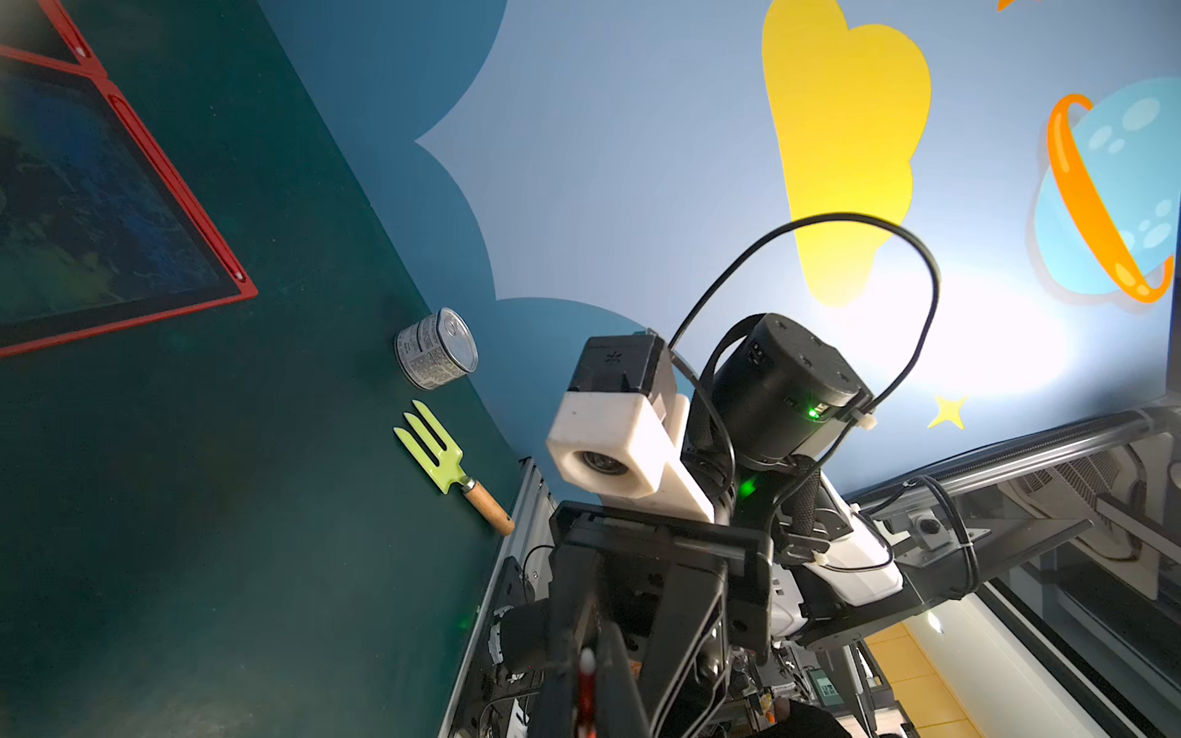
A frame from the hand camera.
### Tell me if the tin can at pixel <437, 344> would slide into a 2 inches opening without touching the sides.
no

